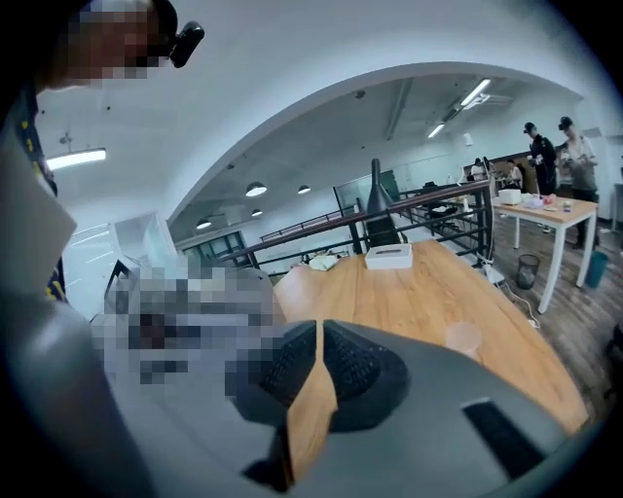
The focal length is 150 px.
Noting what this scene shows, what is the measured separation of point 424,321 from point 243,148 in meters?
2.084

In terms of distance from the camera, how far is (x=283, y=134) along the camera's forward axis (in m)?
3.127

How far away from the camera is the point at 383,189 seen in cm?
63.1

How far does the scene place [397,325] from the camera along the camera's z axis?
344 millimetres

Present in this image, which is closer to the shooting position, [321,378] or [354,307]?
[321,378]

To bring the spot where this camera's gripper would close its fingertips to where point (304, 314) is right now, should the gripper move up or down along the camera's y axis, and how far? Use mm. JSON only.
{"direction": "down", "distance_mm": 211}

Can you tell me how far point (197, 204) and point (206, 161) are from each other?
12.423 ft

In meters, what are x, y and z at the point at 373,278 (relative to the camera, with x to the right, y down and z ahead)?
(0.246, 0.142, 0.619)

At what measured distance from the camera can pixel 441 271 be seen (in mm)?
464

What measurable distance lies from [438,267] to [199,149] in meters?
2.780

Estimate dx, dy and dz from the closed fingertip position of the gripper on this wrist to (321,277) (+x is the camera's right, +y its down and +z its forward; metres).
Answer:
(0.029, 0.121, 0.702)

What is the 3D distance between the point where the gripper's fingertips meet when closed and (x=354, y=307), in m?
0.429

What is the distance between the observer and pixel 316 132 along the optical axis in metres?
3.457

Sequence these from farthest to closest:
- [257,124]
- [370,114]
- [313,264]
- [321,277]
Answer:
[370,114]
[257,124]
[313,264]
[321,277]

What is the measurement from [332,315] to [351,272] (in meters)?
0.307

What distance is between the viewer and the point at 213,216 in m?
4.637

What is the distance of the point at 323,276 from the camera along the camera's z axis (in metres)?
0.808

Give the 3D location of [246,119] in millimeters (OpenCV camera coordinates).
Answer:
(-751, -1350, 1166)

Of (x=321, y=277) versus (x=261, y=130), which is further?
(x=261, y=130)

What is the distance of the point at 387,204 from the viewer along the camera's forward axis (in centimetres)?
60.6

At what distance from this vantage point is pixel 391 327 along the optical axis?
1.136ft

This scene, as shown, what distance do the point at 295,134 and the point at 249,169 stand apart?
1.793 metres

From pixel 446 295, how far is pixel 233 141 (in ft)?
6.866

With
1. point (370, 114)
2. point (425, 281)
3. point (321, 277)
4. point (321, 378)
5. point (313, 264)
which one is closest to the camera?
point (321, 378)

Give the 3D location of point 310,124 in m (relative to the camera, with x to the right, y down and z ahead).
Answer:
(-0.198, -3.081, 3.076)

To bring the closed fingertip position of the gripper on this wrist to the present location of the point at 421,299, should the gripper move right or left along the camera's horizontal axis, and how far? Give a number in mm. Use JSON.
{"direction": "right", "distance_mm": 335}

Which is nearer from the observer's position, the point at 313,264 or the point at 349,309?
the point at 349,309
